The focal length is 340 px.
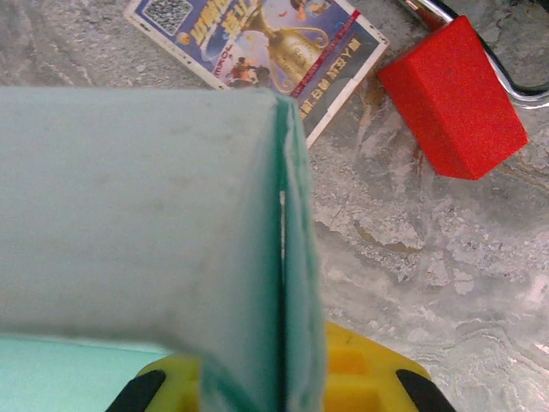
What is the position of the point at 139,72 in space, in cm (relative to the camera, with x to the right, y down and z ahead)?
(-6.0, -5.9, 14.6)

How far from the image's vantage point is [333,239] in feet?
0.557

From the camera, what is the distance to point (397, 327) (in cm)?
18.3

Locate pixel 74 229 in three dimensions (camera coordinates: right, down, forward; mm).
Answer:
(-82, 9, 135)

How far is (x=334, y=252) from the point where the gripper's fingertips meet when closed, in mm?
84

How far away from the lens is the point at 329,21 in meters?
0.132

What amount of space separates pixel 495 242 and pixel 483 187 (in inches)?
1.26

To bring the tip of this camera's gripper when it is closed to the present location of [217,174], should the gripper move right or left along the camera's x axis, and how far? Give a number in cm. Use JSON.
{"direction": "left", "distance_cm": 2.5}

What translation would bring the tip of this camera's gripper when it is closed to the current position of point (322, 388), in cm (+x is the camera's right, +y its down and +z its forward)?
(0.7, -0.3, -3.5)

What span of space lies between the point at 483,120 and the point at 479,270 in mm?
89

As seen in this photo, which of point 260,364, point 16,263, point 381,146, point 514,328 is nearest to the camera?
point 260,364

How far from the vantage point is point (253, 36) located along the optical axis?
0.131m

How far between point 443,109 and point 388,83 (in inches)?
1.17

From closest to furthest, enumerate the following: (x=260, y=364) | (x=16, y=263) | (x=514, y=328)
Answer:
(x=260, y=364) → (x=16, y=263) → (x=514, y=328)

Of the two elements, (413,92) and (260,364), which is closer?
(260,364)

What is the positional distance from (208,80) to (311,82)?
4.2 cm

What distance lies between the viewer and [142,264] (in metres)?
0.127

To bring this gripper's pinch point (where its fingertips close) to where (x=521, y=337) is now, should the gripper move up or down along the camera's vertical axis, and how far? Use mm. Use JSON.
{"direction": "down", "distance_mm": 41}

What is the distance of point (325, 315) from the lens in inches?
6.97

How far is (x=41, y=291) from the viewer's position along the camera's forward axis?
12.6 centimetres

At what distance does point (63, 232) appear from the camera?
135 millimetres

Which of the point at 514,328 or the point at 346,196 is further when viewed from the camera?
the point at 514,328

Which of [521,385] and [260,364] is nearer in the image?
[260,364]

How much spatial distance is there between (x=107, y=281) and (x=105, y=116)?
7.5cm

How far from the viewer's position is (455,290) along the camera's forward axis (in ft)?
0.599

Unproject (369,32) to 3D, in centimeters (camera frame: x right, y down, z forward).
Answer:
(3.8, -7.1, 13.5)

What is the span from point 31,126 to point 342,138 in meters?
0.141
